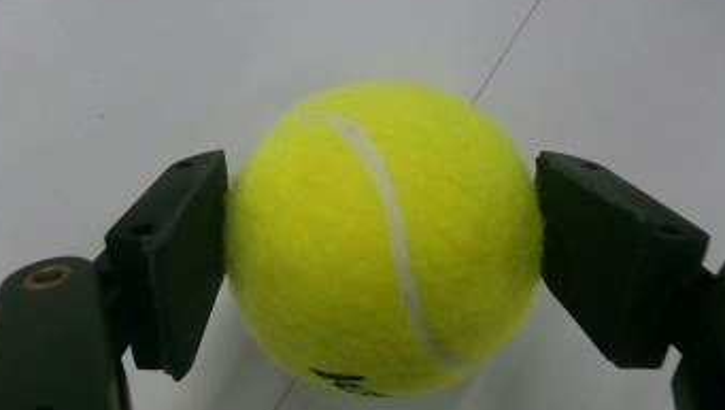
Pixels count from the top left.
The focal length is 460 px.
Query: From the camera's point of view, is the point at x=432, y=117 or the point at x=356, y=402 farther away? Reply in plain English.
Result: It's the point at x=356, y=402.
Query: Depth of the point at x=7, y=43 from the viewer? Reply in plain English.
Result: About 138 millimetres.
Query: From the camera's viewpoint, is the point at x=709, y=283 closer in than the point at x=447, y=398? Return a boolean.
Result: true
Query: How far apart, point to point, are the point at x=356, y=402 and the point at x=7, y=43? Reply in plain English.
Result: Roughly 148 millimetres.
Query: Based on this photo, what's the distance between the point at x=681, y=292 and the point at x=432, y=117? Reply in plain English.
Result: I'd say 47 millimetres.
